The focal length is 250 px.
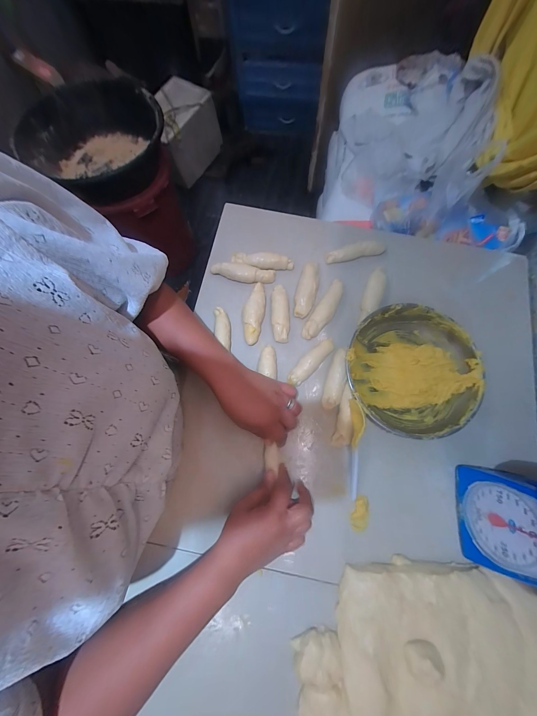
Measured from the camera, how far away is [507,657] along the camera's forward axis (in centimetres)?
31.1

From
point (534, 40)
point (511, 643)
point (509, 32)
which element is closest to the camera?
point (511, 643)

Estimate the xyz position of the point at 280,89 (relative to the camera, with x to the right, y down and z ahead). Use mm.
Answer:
(77, -1666, 1550)

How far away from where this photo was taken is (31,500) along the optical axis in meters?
0.170

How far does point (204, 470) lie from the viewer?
0.399 m

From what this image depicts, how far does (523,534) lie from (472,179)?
21.19 inches

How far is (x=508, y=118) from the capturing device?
512mm

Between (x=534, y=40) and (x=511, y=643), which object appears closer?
(x=511, y=643)

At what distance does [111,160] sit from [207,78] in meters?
1.112

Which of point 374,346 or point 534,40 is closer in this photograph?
point 374,346

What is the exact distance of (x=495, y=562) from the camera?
318mm

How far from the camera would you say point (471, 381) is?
38.3 centimetres

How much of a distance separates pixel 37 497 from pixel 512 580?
55.7cm

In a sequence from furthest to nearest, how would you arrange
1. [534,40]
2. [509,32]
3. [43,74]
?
1. [43,74]
2. [509,32]
3. [534,40]

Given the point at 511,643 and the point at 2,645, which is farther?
the point at 511,643

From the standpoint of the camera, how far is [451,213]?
18.47 inches

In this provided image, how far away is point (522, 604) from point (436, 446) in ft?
0.668

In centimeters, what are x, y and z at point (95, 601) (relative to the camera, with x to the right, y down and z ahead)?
(-14.0, 19.7, 20.2)

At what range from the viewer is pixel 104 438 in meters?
0.224

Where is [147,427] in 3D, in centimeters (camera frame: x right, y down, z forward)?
(-12.6, 7.2, 26.0)

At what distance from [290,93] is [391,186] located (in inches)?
62.23

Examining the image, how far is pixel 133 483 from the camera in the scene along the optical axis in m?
0.256

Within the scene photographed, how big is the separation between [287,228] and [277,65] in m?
1.715
